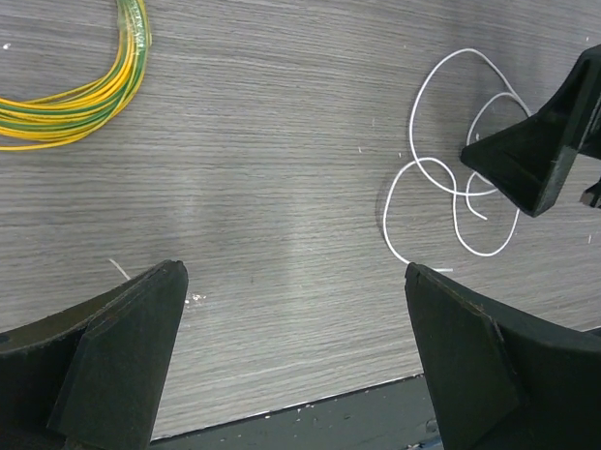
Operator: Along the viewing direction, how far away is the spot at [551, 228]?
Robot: 13.7in
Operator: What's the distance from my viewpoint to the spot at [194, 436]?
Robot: 9.0in
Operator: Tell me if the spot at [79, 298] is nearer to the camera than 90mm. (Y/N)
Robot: N
